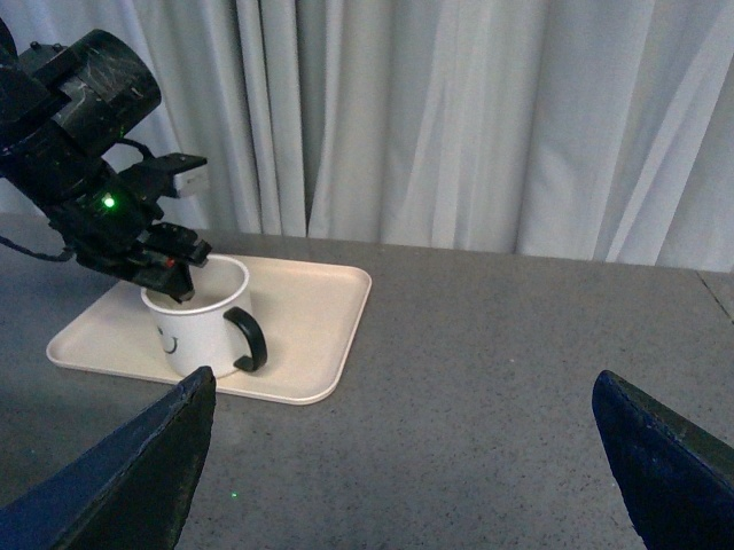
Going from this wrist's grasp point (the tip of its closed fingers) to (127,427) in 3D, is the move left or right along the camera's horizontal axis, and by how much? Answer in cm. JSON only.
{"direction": "left", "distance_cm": 4.9}

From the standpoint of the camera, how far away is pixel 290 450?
1.204 ft

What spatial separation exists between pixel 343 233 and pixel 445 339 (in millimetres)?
268

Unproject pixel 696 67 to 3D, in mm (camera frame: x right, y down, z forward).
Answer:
(317, -206, 436)

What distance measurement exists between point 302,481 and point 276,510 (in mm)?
27

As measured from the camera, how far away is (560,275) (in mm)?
586

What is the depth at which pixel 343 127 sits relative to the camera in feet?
1.901

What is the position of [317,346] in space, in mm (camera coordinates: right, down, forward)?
(-52, 69, 475)

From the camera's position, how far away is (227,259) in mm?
449

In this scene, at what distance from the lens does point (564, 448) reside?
0.364m

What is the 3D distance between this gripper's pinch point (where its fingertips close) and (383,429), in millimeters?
302

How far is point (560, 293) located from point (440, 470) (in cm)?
29.6

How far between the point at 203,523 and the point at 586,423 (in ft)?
1.025

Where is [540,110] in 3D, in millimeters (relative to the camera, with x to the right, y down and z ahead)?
(197, -194, 517)

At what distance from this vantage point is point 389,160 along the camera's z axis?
584mm

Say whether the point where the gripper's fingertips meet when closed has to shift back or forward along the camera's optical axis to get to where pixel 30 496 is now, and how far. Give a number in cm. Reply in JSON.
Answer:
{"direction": "back", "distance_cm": 3.7}

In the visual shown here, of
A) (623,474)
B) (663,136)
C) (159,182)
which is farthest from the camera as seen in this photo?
(663,136)

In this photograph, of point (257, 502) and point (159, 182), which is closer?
point (257, 502)

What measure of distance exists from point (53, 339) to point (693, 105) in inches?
27.69

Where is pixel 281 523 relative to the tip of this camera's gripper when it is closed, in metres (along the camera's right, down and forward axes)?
(-0.068, 0.148, 0.217)

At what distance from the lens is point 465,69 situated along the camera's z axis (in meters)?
0.497

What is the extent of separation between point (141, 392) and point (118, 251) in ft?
0.474

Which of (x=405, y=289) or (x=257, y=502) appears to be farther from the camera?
(x=405, y=289)

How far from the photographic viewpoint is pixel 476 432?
0.379 meters

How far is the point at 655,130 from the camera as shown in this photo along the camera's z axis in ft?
1.579

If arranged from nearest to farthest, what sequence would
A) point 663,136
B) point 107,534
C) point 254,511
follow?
point 107,534 < point 254,511 < point 663,136

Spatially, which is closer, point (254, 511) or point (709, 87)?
point (254, 511)
